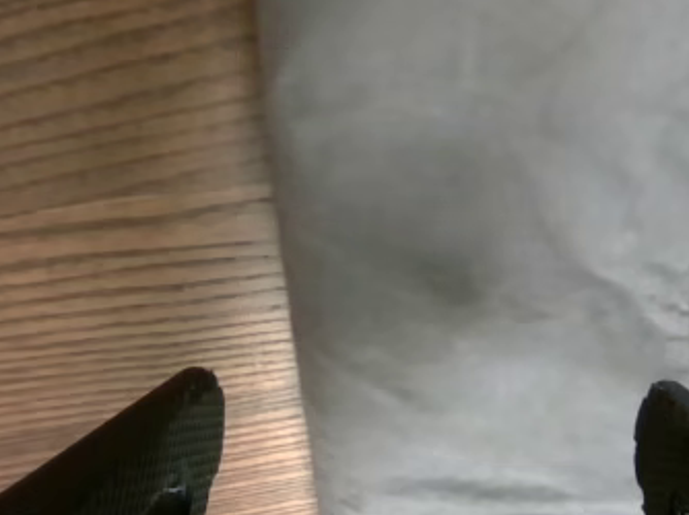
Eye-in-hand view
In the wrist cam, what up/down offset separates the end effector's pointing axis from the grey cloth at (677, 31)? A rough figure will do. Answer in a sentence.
According to the wrist camera, the grey cloth at (677, 31) sits relative to the claw's center line at 25 mm up.
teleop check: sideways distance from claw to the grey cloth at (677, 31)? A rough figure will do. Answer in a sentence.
The arm's lateral step to align the jaws with the grey cloth at (677, 31) is 67 mm to the right.
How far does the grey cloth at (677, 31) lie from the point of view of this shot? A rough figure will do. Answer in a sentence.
From where the picture was taken, the grey cloth at (677, 31) is about 184 mm away.
